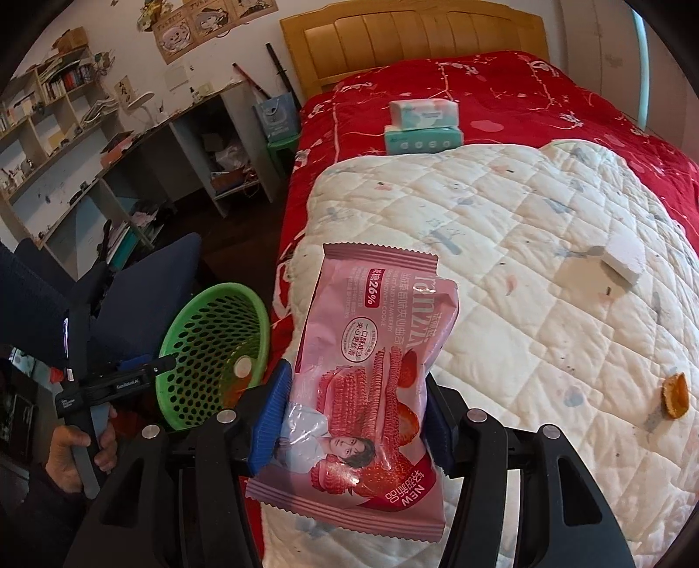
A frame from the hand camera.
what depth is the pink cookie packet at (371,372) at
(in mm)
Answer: About 102mm.
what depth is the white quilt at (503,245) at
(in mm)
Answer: About 270mm.
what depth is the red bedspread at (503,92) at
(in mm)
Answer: About 779mm.
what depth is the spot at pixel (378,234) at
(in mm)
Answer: About 298mm.
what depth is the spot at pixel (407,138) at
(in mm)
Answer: About 450mm.
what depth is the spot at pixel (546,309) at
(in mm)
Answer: About 213mm.
